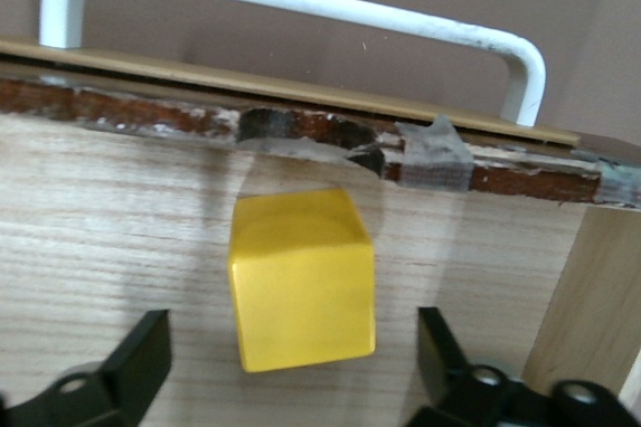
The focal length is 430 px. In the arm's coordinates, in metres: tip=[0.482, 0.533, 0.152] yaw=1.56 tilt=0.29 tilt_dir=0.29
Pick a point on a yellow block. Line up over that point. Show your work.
Yellow block: pixel (302, 277)
Where the gripper would land: (295, 317)
Gap right in the image ≈ 0.003 m
Gap up in the image ≈ 0.029 m
Image right, in the arm's axes = (cos(yaw), sin(yaw)) = (cos(1.56), sin(1.56)) = (0.011, 1.000)
Image up, in the arm's axes = (-sin(yaw), cos(yaw)) = (-1.000, 0.011)
Move = gap right × image right + gap up × image up = 0.003 × (0.011, 1.000) + 0.029 × (-1.000, 0.011) = (-0.029, 0.003) m
Target = tip + move = (0.482, 0.533) + (-0.029, 0.003) = (0.453, 0.536) m
Distance to move = √((-0.029)² + 0.003²) = 0.029 m
Lined up before the move (within 0.02 m)? 0.029 ≥ 0.02, so no
